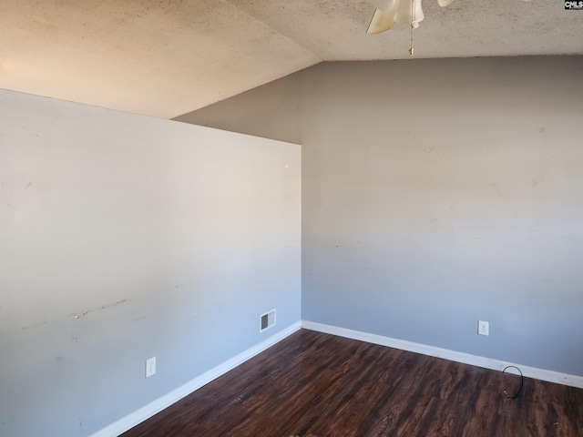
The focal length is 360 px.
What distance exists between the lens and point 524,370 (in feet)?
9.75

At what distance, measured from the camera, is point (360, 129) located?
3.59m

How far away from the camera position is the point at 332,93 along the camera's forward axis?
3.73 meters

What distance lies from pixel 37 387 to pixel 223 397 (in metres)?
1.23

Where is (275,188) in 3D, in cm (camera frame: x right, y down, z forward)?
(-16, -30, 359)

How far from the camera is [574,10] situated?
2.04 metres

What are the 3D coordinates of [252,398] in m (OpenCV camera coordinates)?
(-0.28, 1.32, 2.65)

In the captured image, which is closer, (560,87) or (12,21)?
(12,21)

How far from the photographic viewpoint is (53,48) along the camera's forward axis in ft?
8.88

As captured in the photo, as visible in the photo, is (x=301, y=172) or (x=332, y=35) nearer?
(x=332, y=35)

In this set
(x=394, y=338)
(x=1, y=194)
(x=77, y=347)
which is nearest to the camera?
(x=1, y=194)

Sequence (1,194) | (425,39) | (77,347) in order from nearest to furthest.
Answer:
(1,194) < (77,347) < (425,39)

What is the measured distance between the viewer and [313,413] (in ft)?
8.14

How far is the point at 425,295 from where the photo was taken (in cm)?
335

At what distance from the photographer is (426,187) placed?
329 cm

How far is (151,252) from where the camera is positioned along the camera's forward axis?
237 cm

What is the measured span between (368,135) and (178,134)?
187cm

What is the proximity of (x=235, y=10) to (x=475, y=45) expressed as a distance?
1.81 meters

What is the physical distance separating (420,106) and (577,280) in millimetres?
1880

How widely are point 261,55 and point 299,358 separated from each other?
111 inches

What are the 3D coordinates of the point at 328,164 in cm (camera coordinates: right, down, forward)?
(39, -57, 379)

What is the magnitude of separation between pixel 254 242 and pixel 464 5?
7.64 feet

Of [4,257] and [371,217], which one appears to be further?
[371,217]
